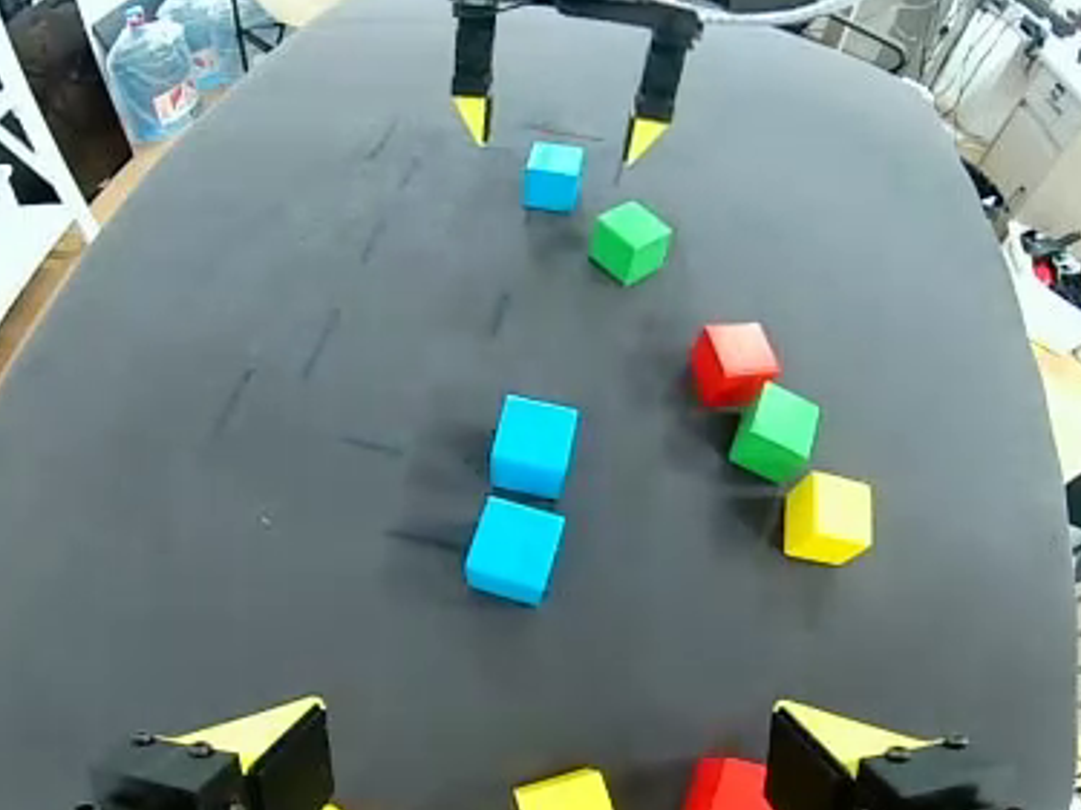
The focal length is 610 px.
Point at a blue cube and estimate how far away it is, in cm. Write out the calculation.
Location: (514, 534)
Edge pixels: (500, 594), (526, 506)
Apparent span = √((526 − 500)² + (594 − 506)²) = 92 px
Actual span ≈ 3.5 cm
Depth = focal length × actual span ÷ apparent span = 610 × 3.5 ÷ 92 = 23.2 cm
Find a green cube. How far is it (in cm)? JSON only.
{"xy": [779, 430], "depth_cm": 25.3}
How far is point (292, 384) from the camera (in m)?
0.276
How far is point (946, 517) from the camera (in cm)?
28.0
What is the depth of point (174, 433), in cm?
26.0
